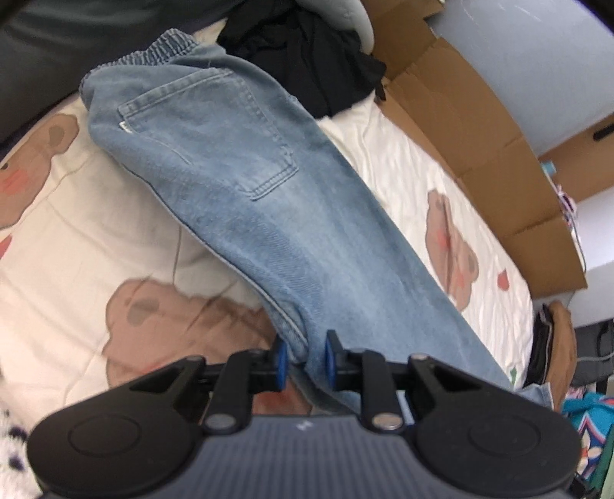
**Could you estimate how far point (378, 185) is from the camera? (in mm) Format: JSON**
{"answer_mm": 447}

**Could you estimate how far point (130, 296) is from the camera? (in mm) Format: JSON**
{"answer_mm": 225}

**Could you estimate how far point (398, 221) is from the camera? (in mm) Format: JSON**
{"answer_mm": 443}

**Could you estimate how far point (449, 231) is from the camera? (in mm) Format: JSON**
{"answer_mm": 511}

